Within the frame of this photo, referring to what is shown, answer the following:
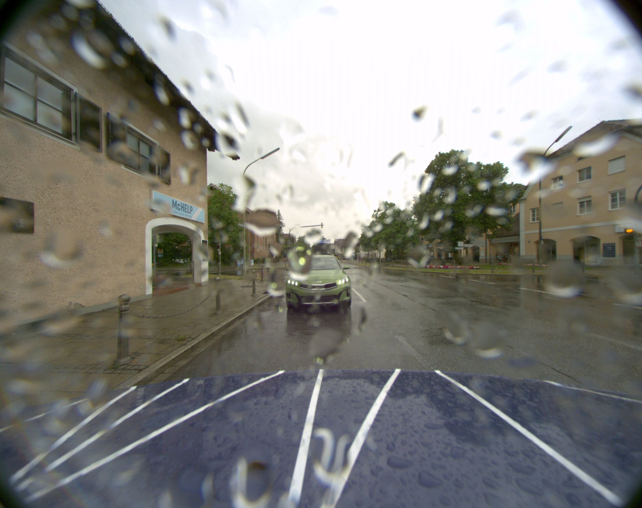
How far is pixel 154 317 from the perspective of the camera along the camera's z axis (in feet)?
18.8

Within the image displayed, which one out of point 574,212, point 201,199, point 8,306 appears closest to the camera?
point 8,306

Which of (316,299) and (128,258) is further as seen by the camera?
(128,258)

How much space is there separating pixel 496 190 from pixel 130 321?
28.5 meters

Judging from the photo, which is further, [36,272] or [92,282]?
[92,282]

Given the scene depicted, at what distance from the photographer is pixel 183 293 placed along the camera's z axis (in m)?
8.84

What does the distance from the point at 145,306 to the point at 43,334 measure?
7.55ft

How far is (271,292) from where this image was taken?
9583 millimetres

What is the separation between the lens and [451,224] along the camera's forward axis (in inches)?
952

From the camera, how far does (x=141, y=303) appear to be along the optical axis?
6.92 metres

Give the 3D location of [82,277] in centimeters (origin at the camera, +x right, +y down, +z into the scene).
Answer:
(-564, 50, 531)

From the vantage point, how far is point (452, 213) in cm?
2457

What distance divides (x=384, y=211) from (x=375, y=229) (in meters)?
4.81

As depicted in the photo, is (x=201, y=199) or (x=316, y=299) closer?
(x=316, y=299)

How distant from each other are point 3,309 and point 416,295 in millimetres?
10467

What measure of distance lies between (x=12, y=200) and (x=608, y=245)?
112ft

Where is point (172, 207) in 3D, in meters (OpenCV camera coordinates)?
(-5.46, -1.79, 8.22)

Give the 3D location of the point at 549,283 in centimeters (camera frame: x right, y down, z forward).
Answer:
(2718, 320, 2701)

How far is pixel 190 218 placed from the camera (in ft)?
30.4

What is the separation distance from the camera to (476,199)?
24.4m

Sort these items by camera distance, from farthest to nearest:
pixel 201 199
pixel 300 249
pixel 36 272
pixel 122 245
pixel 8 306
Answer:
pixel 300 249
pixel 201 199
pixel 122 245
pixel 36 272
pixel 8 306

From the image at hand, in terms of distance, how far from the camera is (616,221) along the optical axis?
19.1 metres

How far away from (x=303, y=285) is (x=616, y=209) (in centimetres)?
2921
